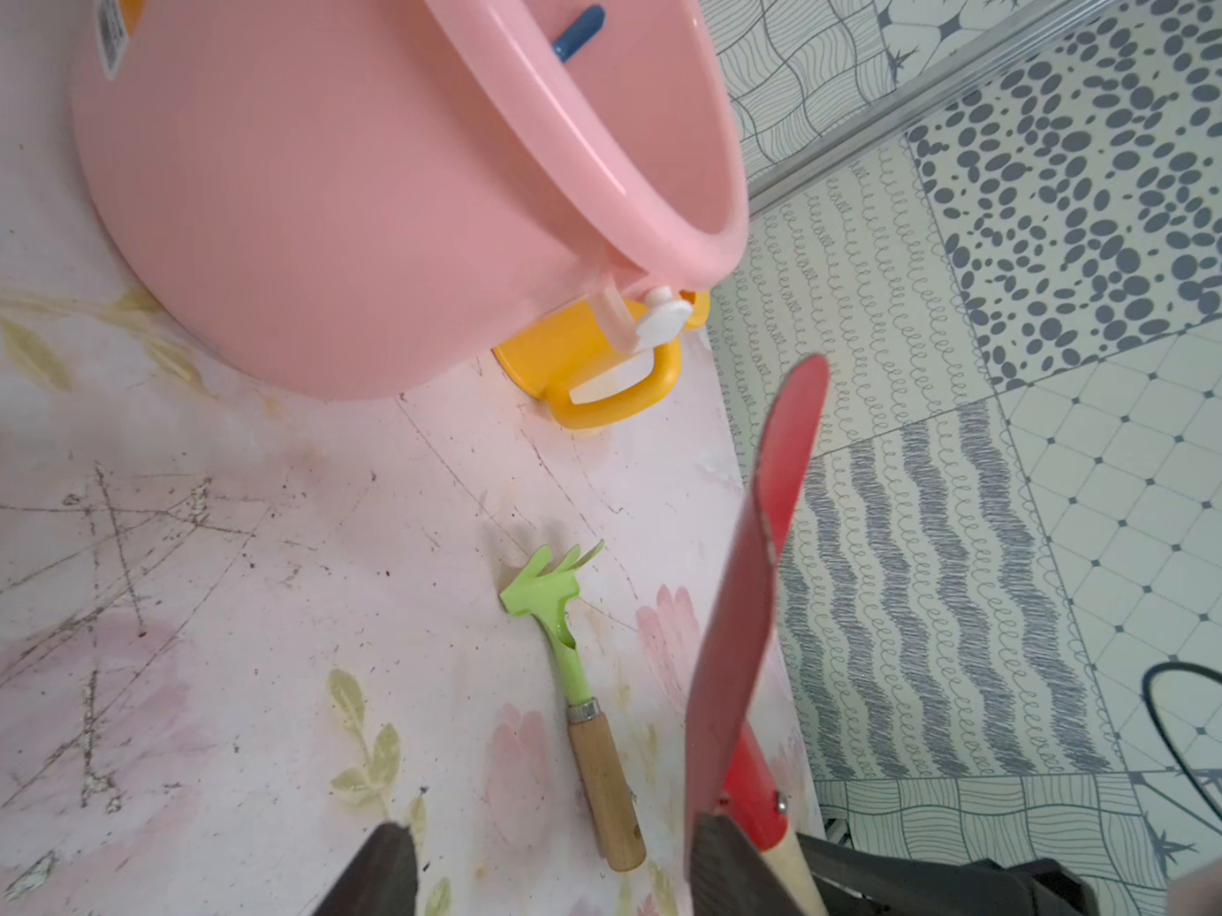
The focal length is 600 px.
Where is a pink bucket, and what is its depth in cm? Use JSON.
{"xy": [367, 182], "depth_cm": 15.6}
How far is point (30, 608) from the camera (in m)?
0.177
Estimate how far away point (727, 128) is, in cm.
24.9
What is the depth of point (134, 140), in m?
0.177
